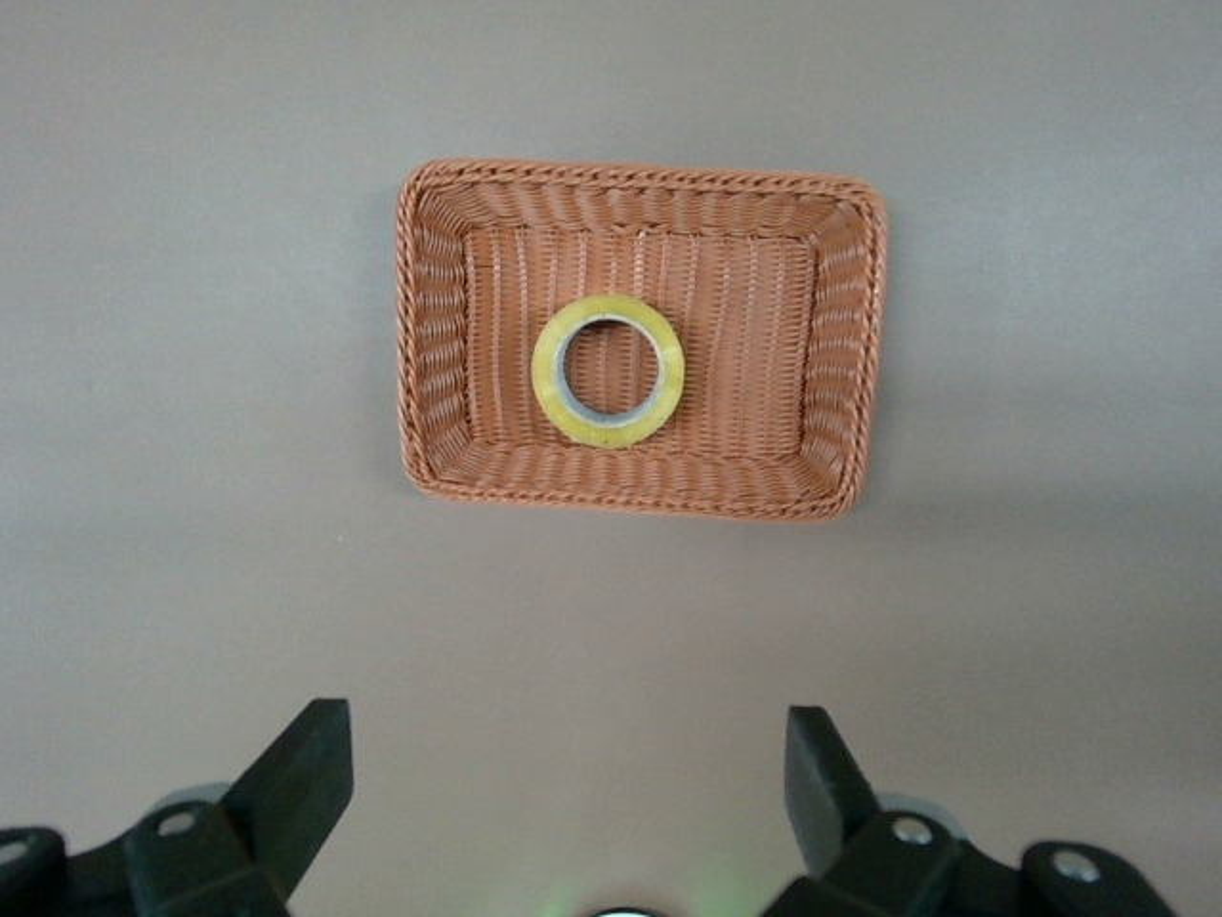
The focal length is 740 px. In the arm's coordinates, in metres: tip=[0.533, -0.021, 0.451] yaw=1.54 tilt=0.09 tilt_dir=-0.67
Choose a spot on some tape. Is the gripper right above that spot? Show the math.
Tape: at (592, 428)
Going straight down, the gripper lands at: (634, 454)
Gap right in the picture ≈ -0.030 m
Gap up in the picture ≈ 0.026 m
Picture right, in the arm's axes = (cos(yaw), sin(yaw)) = (cos(1.54), sin(1.54)) = (0.031, 1.000)
Picture up, in the arm's axes = (-sin(yaw), cos(yaw)) = (-1.000, 0.031)
Move = gap right · picture right + gap up · picture up = -0.030 · (0.031, 1.000) + 0.026 · (-1.000, 0.031) = (-0.027, -0.029) m
New position = tip + move = (0.533, -0.021) + (-0.027, -0.029) = (0.506, -0.050) m
Distance to move = √((-0.027)² + (-0.029)²) = 0.040 m
Lined up (within 0.02 m)? 0.040 ≥ 0.02, so no
